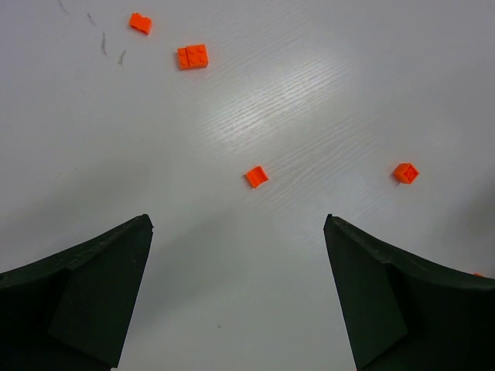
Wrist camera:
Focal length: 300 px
To shift a digital zoom from framing the orange brick located at (406, 173) to framing the orange lego located at (193, 57), which horizontal direction must the view pan in the image, right or left?
Left.
Is a leftward move in the image the correct choice for getting from the orange brick located at (406, 173) to the orange lego located at (193, 57)?
Yes.
